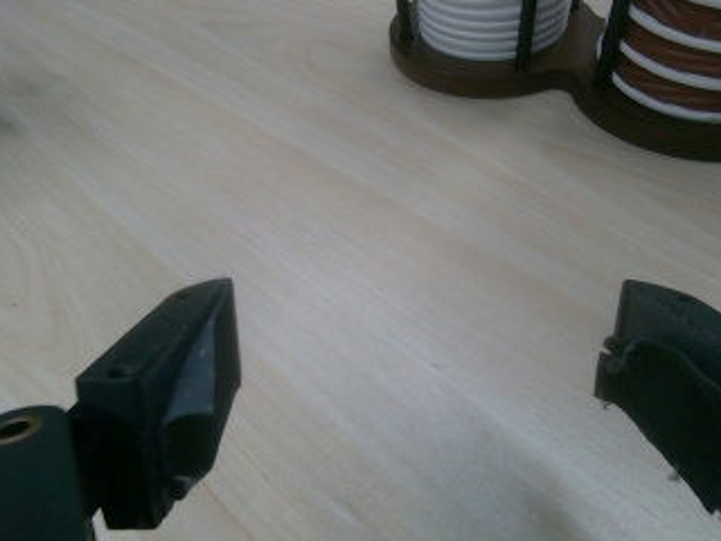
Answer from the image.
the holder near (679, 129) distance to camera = 19 centimetres
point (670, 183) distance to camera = 18 centimetres
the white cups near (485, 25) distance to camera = 22 centimetres
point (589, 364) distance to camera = 14 centimetres
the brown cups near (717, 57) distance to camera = 17 centimetres
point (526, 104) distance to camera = 23 centimetres
